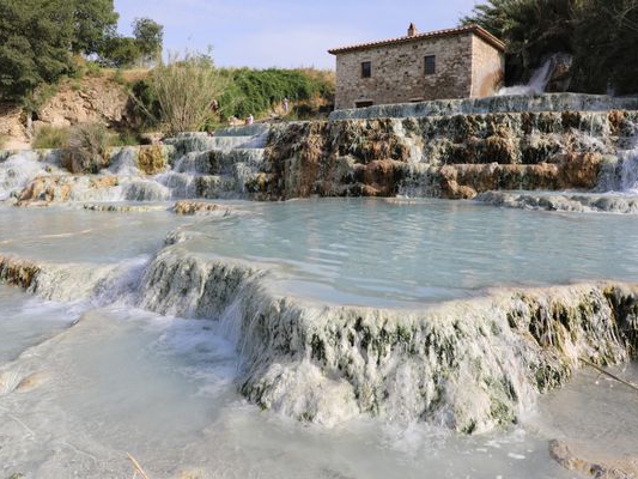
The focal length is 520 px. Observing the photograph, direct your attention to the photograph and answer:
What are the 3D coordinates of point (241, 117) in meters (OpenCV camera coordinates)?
(-4.06, -6.34, 27.19)

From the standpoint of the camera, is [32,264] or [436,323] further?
[32,264]

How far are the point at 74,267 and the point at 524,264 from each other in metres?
4.52

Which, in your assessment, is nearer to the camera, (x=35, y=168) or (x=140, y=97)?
(x=35, y=168)

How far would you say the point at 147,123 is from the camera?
2581 centimetres

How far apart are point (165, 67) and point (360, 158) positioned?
1234 cm

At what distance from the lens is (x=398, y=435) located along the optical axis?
2.71 metres

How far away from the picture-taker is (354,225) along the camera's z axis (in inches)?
280

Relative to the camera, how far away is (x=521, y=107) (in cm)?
1474

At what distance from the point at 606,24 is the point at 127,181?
14.9m

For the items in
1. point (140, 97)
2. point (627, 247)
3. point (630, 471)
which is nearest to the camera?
point (630, 471)

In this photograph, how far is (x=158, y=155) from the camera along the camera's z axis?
15.7 m

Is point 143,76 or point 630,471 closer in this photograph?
point 630,471

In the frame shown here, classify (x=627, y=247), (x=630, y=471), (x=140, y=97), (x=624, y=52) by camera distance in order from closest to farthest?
(x=630, y=471)
(x=627, y=247)
(x=624, y=52)
(x=140, y=97)

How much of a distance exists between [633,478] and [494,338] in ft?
3.49

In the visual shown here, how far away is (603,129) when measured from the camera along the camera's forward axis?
37.3 ft

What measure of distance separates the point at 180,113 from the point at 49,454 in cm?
2015

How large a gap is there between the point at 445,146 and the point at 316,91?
62.5 ft

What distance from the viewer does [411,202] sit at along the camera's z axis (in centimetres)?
1012

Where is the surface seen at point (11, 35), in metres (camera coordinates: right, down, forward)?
(-13.98, -9.28, 23.61)

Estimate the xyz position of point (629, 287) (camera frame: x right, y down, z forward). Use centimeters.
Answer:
(224, 35, 379)

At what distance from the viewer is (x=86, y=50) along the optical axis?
29.4 m

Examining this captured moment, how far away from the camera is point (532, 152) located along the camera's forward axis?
37.2 feet
